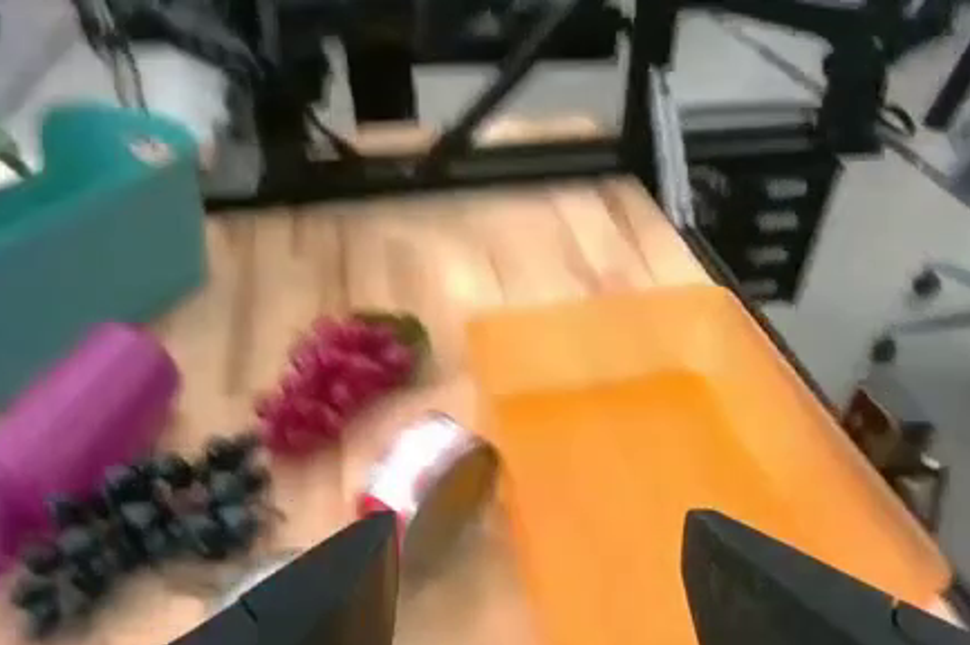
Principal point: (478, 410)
Query: How is the purple bottle positioned relative to the camera? Give its x, y, z in m, where the axes are x right, y up, z backward.
Result: [-0.231, -0.005, -0.425]
